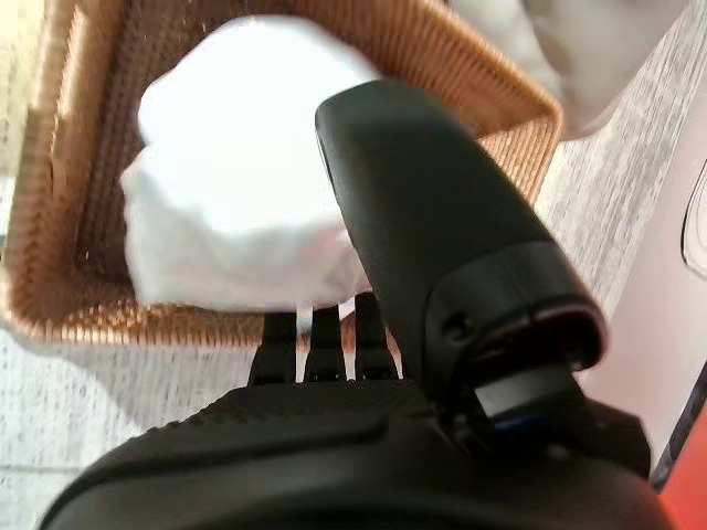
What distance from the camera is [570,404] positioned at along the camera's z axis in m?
0.048

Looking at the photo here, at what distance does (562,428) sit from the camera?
4.9cm

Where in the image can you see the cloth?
(233,210)
